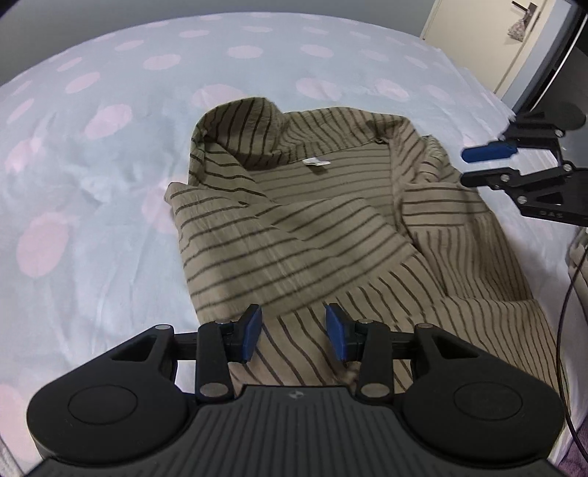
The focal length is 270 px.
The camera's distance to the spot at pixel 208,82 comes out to 306 mm.
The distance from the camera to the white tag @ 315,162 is 238 mm.
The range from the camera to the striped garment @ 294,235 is 186 mm.
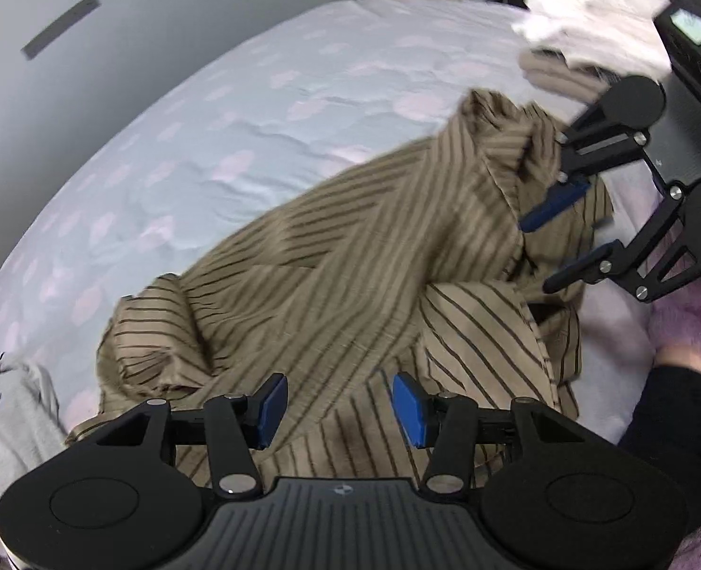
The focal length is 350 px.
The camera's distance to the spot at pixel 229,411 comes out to 81 mm.
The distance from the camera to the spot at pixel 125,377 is 265 mm.
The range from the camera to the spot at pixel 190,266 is 341 mm.
